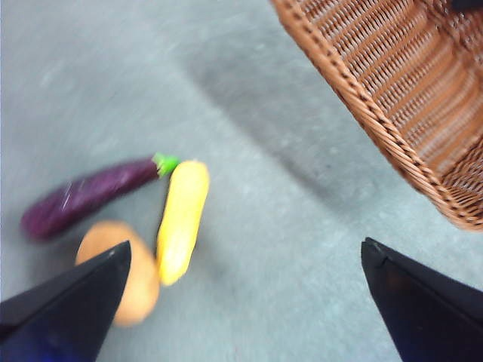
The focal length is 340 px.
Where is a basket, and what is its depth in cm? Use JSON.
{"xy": [407, 90], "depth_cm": 36.1}
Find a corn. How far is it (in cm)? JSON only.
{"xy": [182, 219], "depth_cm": 35.1}
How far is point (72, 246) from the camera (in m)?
0.351
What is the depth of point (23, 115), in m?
0.423
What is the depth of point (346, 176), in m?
0.468
